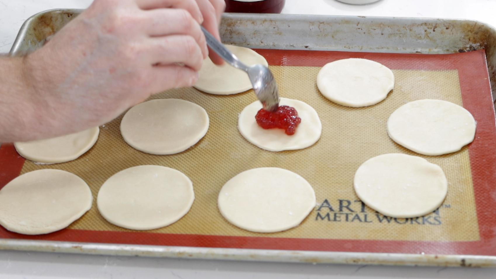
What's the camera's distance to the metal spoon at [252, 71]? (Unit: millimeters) 664
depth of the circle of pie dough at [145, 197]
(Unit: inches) 24.9
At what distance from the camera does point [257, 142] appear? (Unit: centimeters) 68.1
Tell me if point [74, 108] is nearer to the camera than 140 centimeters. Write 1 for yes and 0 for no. 1
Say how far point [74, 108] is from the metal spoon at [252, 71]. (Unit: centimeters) 15.6
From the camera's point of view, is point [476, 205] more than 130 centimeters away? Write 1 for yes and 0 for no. 0
